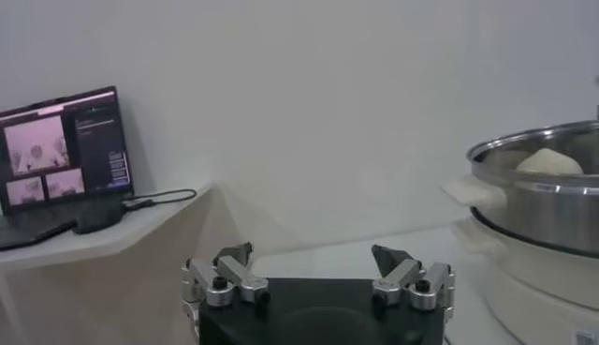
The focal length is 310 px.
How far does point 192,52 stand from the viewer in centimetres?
66.8

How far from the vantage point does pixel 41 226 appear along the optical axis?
0.519 m

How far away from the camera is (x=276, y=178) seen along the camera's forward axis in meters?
0.691

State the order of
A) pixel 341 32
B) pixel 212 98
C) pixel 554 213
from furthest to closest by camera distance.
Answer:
pixel 212 98
pixel 341 32
pixel 554 213

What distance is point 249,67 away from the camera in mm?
661

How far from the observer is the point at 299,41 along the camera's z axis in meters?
0.643

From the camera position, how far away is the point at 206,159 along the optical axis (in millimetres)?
700

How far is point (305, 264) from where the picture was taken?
63.1 cm

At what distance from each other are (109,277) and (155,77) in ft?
1.664

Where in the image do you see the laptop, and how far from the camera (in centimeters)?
[65, 150], 70.5 centimeters

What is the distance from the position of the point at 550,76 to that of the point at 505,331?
20.21 inches

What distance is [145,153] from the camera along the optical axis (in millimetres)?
713

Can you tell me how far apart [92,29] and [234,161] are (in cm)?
43.4

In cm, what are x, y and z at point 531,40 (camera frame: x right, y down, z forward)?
(45.6, -26.8, 60.2)

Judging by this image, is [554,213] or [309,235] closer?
[554,213]

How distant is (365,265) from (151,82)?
603 millimetres

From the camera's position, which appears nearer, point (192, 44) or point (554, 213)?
point (554, 213)

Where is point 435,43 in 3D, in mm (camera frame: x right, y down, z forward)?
(275, -270, 619)
